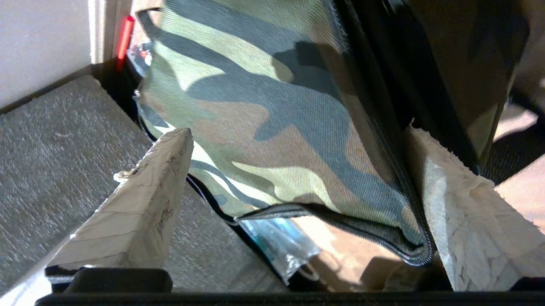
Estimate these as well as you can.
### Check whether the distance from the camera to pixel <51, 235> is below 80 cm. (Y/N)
Y

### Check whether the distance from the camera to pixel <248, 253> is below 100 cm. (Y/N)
Y

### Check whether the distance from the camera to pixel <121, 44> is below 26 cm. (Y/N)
N

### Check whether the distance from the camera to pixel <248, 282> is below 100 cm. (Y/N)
Y

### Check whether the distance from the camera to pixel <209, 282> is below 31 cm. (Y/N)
N

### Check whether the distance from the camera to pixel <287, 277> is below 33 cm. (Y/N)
N

